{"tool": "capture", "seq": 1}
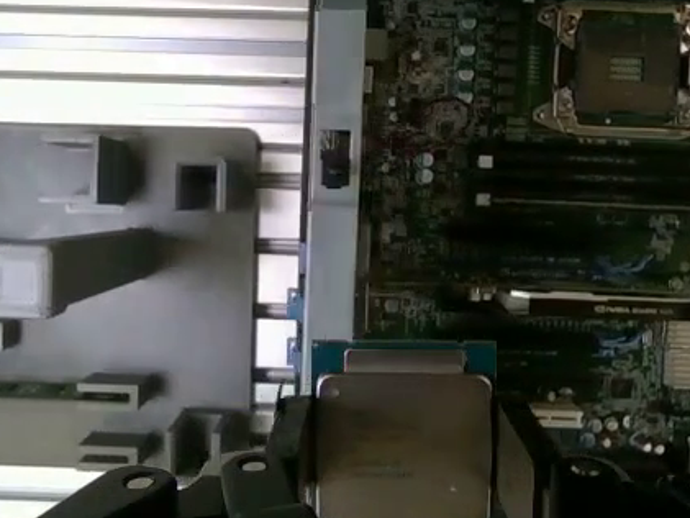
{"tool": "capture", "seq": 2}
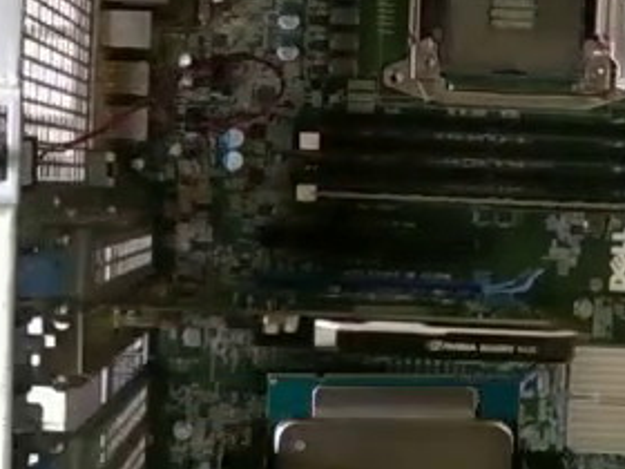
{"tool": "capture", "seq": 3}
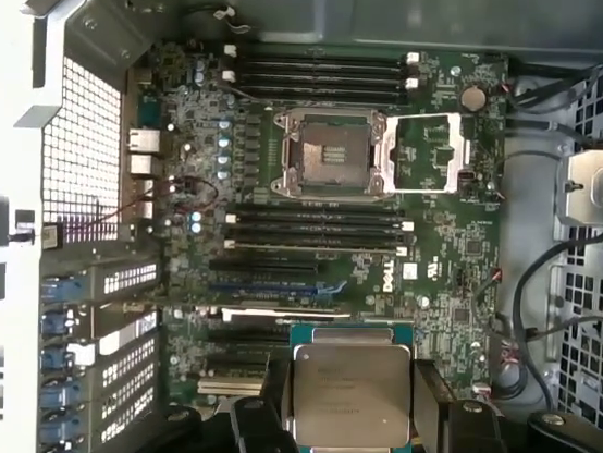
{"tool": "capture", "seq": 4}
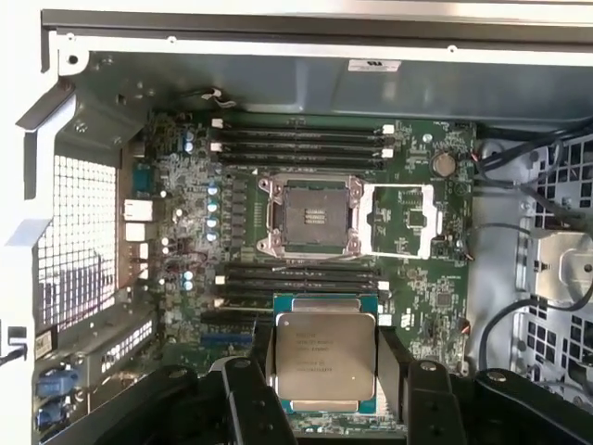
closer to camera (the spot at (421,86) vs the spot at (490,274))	the spot at (421,86)
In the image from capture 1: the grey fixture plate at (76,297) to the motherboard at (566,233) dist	0.258 m
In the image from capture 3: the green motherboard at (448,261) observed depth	0.361 m
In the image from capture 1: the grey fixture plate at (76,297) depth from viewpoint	0.280 m
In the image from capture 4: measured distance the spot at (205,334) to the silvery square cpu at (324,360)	0.208 m
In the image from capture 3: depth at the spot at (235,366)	0.357 m
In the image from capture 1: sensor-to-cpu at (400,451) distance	0.160 m
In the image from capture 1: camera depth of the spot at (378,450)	0.160 m
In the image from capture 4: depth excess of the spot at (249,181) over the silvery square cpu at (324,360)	0.174 m
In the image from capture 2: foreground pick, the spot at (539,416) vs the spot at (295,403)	the spot at (295,403)
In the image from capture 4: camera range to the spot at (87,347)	0.239 m
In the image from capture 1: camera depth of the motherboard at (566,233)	0.367 m
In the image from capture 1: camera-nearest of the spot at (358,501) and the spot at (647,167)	the spot at (358,501)
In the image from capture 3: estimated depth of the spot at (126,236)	0.341 m
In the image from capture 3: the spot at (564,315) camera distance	0.360 m
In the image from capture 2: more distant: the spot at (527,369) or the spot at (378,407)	the spot at (527,369)
